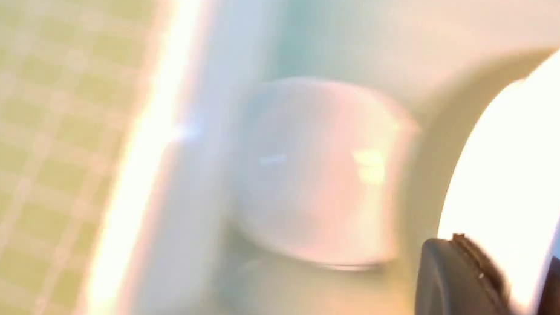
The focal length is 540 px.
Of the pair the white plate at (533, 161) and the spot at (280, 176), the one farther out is the spot at (280, 176).
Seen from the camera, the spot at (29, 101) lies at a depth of 39.0 centimeters.
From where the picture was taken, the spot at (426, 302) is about 9.1 centimeters away.
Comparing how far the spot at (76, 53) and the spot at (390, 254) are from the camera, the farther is the spot at (76, 53).
